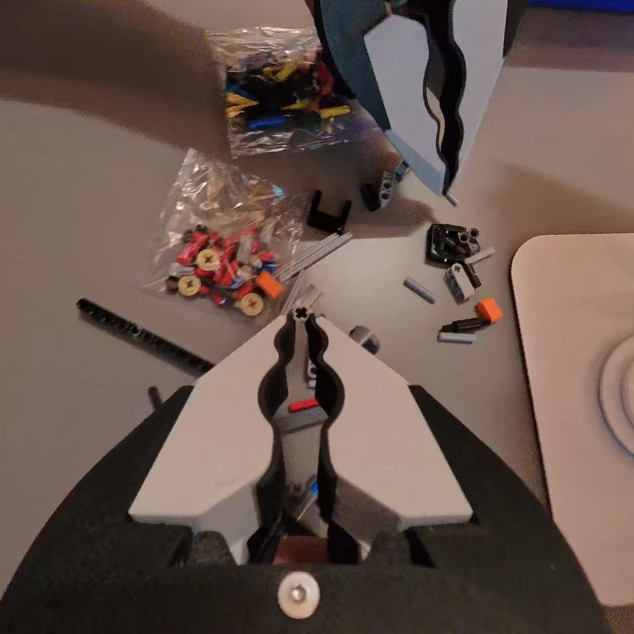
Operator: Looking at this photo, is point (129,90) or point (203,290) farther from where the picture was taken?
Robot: Of point (129,90) and point (203,290), the one farther from the camera is point (129,90).
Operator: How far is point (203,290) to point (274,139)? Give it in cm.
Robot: From point (203,290) to point (274,139) it is 11.2 centimetres.
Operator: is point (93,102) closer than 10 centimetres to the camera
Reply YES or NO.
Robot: NO
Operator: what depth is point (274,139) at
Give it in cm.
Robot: Measured from the camera, point (274,139) is 24.2 centimetres away.
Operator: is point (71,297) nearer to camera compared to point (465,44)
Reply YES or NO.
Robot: NO
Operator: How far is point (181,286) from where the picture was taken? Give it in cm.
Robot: Along the camera's viewing axis, point (181,286) is 20.7 centimetres out.
